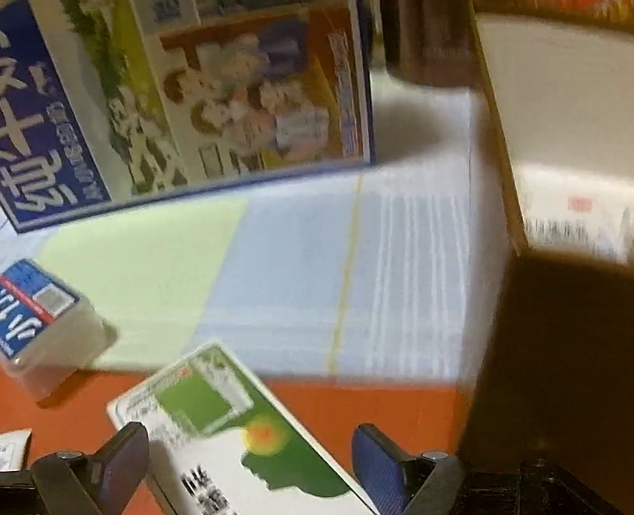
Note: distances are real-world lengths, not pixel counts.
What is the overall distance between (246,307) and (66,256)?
0.14m

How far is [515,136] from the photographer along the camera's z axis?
0.976 feet

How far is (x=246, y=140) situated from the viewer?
300 millimetres

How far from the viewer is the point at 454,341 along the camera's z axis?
0.688ft

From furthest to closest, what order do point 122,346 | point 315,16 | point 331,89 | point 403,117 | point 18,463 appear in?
1. point 403,117
2. point 331,89
3. point 315,16
4. point 122,346
5. point 18,463

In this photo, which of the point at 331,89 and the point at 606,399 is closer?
the point at 606,399

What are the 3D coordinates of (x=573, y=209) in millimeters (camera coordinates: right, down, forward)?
(122, -26, 205)

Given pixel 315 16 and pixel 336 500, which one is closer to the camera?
pixel 336 500

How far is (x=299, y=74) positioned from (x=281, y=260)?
0.372ft

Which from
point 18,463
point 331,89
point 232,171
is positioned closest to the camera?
point 18,463

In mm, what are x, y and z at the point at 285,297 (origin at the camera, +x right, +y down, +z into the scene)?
(-16, 20, 241)

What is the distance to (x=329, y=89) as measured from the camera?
283mm

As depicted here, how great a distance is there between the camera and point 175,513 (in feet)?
0.34

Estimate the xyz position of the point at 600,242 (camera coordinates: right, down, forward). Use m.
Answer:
(0.127, -0.010, 0.186)

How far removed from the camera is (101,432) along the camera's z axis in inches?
7.48

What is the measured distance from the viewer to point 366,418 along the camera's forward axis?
0.19 metres

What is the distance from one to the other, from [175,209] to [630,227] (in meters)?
0.28

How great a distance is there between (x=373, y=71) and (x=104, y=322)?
0.37m

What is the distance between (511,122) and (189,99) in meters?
0.20

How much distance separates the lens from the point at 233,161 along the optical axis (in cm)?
30.9

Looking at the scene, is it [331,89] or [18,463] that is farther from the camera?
[331,89]

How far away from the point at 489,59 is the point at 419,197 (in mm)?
101

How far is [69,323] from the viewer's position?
0.21 meters
